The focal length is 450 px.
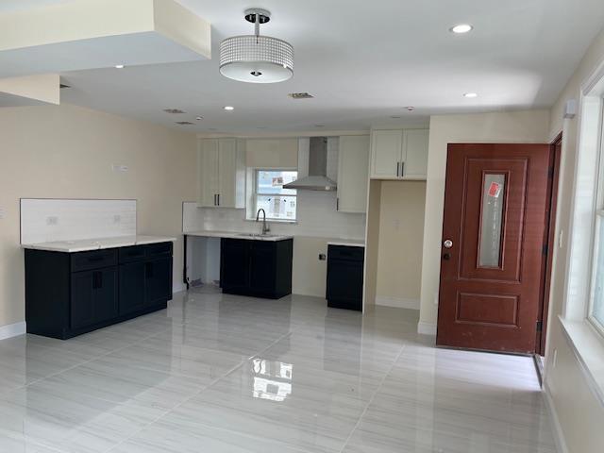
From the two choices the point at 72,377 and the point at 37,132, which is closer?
the point at 72,377

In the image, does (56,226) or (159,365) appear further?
(56,226)

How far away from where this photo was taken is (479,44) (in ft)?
8.95

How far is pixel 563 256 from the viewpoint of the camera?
308 cm

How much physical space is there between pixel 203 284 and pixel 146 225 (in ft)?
5.31

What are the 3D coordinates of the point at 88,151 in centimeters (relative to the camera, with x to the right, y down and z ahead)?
(-245, -86, 516)

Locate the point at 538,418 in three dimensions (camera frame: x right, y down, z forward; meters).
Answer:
(1.64, 1.33, 3.12)

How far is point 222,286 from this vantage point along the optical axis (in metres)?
6.62

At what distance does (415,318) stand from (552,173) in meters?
2.40

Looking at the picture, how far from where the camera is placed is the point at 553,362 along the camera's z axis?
3.28 meters

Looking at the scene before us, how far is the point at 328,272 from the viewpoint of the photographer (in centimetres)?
605

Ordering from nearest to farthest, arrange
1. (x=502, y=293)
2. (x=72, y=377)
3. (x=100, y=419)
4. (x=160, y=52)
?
(x=160, y=52)
(x=100, y=419)
(x=72, y=377)
(x=502, y=293)

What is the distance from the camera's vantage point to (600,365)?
212 centimetres

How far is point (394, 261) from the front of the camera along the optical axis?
6258mm

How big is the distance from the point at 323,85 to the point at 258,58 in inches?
61.1

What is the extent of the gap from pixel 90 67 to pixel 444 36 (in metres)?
2.14

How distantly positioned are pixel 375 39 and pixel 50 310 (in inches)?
153

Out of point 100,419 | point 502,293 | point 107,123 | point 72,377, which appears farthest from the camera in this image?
point 107,123

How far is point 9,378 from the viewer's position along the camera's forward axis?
3.45 meters

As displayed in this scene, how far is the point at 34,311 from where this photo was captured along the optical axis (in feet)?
14.8

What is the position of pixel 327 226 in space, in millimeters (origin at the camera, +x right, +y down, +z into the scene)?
(367, -7, 6605)

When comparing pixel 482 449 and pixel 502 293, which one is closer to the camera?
pixel 482 449

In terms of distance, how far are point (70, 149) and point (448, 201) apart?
160 inches
